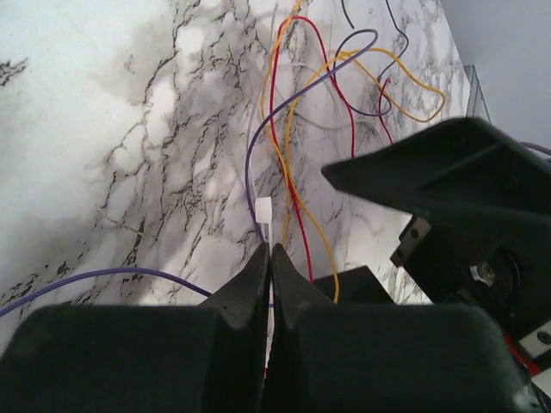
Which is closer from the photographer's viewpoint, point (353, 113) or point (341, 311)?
point (341, 311)

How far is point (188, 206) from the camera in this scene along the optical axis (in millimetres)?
168

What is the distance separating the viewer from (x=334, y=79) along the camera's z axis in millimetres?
276

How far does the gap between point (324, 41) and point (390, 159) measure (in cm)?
17.1

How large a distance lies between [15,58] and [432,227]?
215 millimetres

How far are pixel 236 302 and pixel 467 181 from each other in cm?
11.2

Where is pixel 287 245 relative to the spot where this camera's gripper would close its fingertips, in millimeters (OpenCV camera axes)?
(15, 6, 67)

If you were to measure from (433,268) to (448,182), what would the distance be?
8.6 cm

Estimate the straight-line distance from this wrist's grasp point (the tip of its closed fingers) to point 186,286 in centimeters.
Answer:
4.4

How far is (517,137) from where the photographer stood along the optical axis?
0.722 meters

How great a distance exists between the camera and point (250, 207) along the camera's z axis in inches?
7.76

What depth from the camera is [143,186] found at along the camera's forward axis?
15.3cm

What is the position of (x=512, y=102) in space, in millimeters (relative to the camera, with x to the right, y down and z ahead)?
(480, -212, 674)

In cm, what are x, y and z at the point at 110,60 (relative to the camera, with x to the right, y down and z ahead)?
(-7.3, -6.5, 14.8)

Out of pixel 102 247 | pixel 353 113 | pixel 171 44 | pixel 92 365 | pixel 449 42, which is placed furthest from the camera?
pixel 449 42

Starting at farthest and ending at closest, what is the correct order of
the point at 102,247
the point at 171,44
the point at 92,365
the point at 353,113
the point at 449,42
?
1. the point at 449,42
2. the point at 353,113
3. the point at 171,44
4. the point at 102,247
5. the point at 92,365

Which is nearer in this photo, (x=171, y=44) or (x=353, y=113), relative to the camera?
(x=171, y=44)

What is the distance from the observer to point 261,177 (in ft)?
0.677

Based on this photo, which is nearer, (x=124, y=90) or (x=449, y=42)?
(x=124, y=90)

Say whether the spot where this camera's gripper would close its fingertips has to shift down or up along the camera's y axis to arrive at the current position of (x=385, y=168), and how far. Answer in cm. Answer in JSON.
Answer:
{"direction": "up", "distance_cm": 3.4}

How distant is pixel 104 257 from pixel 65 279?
0.62 inches

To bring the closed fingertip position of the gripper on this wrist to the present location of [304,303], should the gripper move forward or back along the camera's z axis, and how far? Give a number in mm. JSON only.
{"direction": "back", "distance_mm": 67}

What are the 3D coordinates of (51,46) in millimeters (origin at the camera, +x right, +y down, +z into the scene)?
(-88, -63, 131)

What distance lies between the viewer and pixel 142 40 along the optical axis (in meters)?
0.159

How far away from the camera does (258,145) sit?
20.7cm

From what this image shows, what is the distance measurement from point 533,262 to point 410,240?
0.065m

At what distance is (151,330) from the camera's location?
0.106ft
